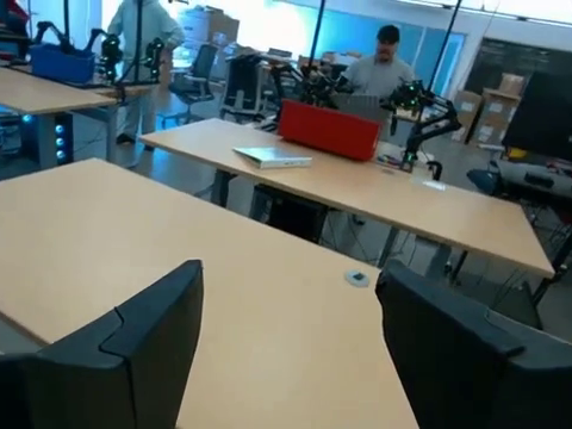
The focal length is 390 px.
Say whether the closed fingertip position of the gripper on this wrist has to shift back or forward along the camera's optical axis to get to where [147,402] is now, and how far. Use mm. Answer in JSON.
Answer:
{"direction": "back", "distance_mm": 45}

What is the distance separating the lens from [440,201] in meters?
1.826

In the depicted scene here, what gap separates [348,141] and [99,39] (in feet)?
8.504

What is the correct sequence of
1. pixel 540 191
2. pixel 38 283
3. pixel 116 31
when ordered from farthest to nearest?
pixel 116 31 > pixel 540 191 > pixel 38 283

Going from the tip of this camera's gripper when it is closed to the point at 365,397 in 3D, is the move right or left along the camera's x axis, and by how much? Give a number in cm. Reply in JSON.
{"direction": "right", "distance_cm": 14.4}

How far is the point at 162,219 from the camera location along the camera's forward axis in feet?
3.881

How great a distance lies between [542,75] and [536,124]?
260 mm

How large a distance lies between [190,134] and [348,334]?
1.509m

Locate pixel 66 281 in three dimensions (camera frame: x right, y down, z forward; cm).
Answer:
(-49.4, 15.1, 83.9)

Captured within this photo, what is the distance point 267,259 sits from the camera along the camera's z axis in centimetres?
111.4

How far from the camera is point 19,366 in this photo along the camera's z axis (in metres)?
0.035

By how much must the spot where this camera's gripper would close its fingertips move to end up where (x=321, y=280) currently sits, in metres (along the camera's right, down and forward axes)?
(0.090, 0.161, 0.957)

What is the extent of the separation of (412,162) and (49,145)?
252.5 cm

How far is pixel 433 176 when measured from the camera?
89.43 inches

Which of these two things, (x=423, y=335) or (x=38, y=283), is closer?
(x=423, y=335)

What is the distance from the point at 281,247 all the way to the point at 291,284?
18.7cm

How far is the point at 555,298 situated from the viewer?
275.6 cm

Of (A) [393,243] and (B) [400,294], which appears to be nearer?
(B) [400,294]

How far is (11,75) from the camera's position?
9.726 feet

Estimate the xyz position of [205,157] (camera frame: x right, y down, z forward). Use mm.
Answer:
(-373, -261, 1776)

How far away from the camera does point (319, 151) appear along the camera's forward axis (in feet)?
7.333

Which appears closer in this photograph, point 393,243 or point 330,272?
point 330,272

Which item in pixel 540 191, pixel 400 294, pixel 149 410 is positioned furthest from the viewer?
pixel 540 191

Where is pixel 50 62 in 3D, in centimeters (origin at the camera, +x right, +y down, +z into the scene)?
(-192.6, -124.4, 303.6)

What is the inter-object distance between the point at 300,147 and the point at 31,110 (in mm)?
1674

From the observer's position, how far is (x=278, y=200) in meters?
2.591

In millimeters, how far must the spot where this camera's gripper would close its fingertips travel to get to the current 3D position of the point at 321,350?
766
